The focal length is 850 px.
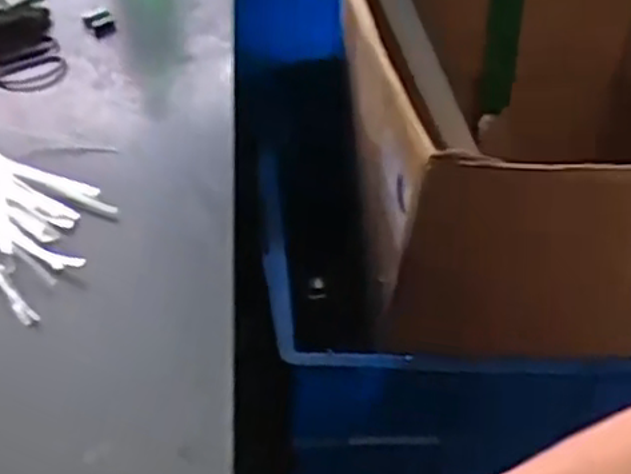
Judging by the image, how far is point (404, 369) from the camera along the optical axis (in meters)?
1.041

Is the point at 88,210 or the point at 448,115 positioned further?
the point at 448,115

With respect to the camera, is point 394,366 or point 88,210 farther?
point 394,366

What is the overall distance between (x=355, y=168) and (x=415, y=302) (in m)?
0.261

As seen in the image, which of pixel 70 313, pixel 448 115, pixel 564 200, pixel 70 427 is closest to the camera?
pixel 70 427

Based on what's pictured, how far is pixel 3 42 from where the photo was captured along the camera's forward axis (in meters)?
0.866

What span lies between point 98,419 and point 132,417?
26 mm

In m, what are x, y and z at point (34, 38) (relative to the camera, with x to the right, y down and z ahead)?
(-0.298, -0.210, 0.884)

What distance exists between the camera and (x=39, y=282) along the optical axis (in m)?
0.705

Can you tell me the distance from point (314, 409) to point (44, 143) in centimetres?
52.6

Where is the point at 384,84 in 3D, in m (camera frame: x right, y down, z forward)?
(0.069, -0.153, 0.857)

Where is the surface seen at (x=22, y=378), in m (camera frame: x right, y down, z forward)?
(-0.228, 0.110, 0.650)

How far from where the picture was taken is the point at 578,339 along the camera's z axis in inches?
39.31

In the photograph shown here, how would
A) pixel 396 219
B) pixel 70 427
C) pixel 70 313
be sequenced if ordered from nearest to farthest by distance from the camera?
pixel 70 427 → pixel 70 313 → pixel 396 219

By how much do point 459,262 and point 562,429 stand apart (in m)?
0.334

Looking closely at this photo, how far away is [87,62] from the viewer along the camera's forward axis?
0.874 metres

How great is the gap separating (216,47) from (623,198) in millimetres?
434

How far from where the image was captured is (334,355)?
1013 mm

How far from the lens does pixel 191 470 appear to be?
1.999 ft

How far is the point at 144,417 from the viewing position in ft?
2.107

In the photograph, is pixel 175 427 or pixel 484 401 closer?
pixel 175 427

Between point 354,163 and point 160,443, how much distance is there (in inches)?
25.03

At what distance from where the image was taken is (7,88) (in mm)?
842
